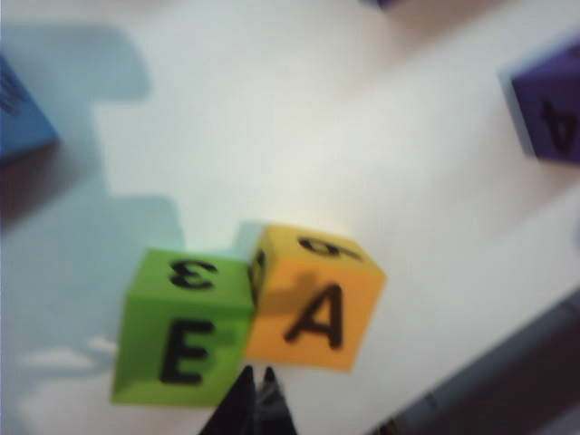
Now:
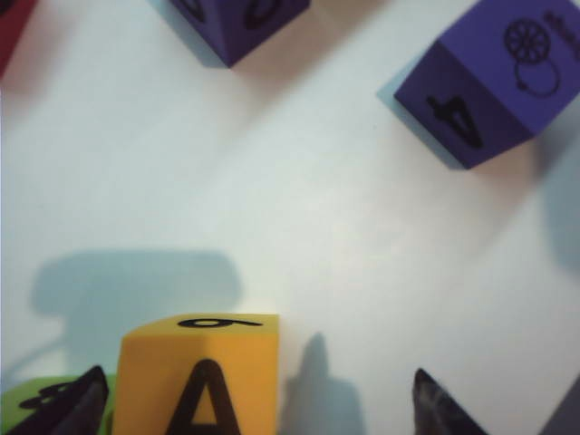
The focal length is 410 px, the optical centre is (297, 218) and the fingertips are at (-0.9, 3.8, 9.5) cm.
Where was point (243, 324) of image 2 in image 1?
[350, 258]
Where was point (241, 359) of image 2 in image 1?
[355, 286]
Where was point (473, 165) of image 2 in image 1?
[544, 157]
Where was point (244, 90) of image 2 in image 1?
[388, 38]
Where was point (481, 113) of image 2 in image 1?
out of view
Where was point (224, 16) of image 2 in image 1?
out of view
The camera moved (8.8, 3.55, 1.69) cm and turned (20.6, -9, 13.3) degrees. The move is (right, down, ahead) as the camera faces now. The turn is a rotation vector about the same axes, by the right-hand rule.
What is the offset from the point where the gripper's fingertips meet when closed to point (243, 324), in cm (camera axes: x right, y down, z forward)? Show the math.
Same point in image 1: (350, 258)
Lens distortion: small
Without the rotation = (350, 258) rotated by (-20.6, 9, -13.3) degrees = (455, 399)
Disparity in x = 455 - 243 = 212 px
Pixels from centre = 455 - 297 = 158 px
Depth = (focal length * move right - pixels from centre * move ahead) / disparity = (410 * 8.8 - 158 * 1.69) / 212 = (3608 - 267.02) / 212 = 3340.98 / 212 = 15.8 cm
Right of the camera = (x - centre x) * depth / focal length = (243 - 297) * 15.8 / 410 = -2.1 cm
Down from the camera = (y - centre y) * depth / focal length = (324 - 218) * 15.8 / 410 = 4.1 cm
Offset = (right, down, depth) - fingertips = (-2.1, 4.1, 15.8) - (-0.9, 3.8, 9.5) = (-1.2, 0.3, 6.3) cm
Between the fingers? no
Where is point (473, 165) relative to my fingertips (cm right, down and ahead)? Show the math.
Same point in image 1: (544, 157)
Lens distortion: small
Without the rotation = (544, 157) rotated by (-20.6, 9, -13.3) degrees = (631, 237)
Disparity in x = 631 - 473 = 158 px
Pixels from centre = 631 - 297 = 334 px
Depth = (focal length * move right - pixels from centre * move ahead) / disparity = (410 * 8.8 - 334 * 1.69) / 158 = (3608 - 564.46) / 158 = 3043.54 / 158 = 19.3 cm
Right of the camera = (x - centre x) * depth / focal length = (473 - 297) * 19.3 / 410 = 8.3 cm
Down from the camera = (y - centre y) * depth / focal length = (165 - 218) * 19.3 / 410 = -2.5 cm
Offset = (right, down, depth) - fingertips = (8.3, -2.5, 19.3) - (-0.9, 3.8, 9.5) = (9.2, -6.3, 9.8) cm
Between the fingers? no
